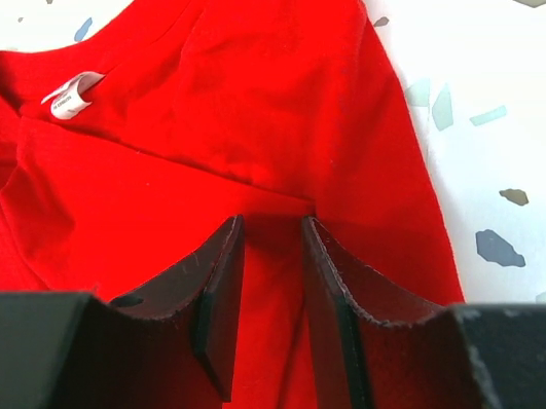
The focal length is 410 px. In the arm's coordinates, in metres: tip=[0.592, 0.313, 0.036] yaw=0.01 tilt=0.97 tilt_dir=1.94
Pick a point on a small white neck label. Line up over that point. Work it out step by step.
Small white neck label: pixel (69, 103)
Where the gripper would land: (281, 225)
Error right in the image ≈ -0.098 m
Error up in the image ≈ 0.053 m
Image right, in the arm's axes = (cos(yaw), sin(yaw)) = (cos(0.01), sin(0.01)) = (1.000, 0.010)
Image up, in the arm's axes = (-sin(yaw), cos(yaw)) = (-0.010, 1.000)
Move = error right × image right + error up × image up = -0.098 × (1.000, 0.010) + 0.053 × (-0.010, 1.000) = (-0.099, 0.052) m
Target = tip + move = (0.592, 0.313) + (-0.099, 0.052) = (0.493, 0.365) m
Distance to move = √((-0.099)² + 0.052²) = 0.112 m
Lined up before moving (within 0.02 m)? 0.112 ≥ 0.02, so no
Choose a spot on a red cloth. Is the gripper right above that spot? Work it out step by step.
Red cloth: pixel (248, 98)
Where the gripper would land: (281, 225)
Error right in the image ≈ -0.010 m
Error up in the image ≈ 0.049 m
Image right, in the arm's axes = (cos(yaw), sin(yaw)) = (cos(0.01), sin(0.01)) = (1.000, 0.010)
Image up, in the arm's axes = (-sin(yaw), cos(yaw)) = (-0.010, 1.000)
Move = error right × image right + error up × image up = -0.010 × (1.000, 0.010) + 0.049 × (-0.010, 1.000) = (-0.010, 0.049) m
Target = tip + move = (0.592, 0.313) + (-0.010, 0.049) = (0.582, 0.362) m
Distance to move = √((-0.010)² + 0.049²) = 0.050 m
Lined up (within 0.02 m)? 0.050 ≥ 0.02, so no
